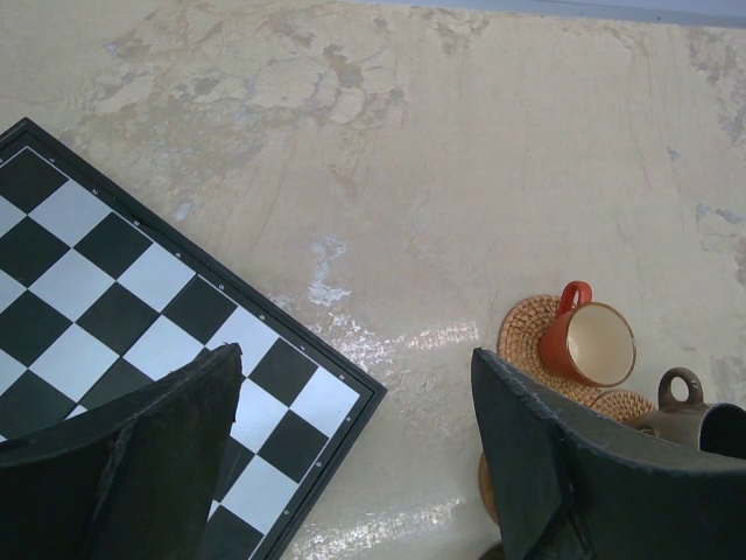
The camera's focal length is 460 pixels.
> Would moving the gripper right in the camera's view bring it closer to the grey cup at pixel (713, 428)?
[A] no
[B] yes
B
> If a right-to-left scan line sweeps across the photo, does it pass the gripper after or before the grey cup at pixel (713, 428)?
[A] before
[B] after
B
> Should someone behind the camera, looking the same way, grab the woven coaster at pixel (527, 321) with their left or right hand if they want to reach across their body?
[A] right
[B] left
B
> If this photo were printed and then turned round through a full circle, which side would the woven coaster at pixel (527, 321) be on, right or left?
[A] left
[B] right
B
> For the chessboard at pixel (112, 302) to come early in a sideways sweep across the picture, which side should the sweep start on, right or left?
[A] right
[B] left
B
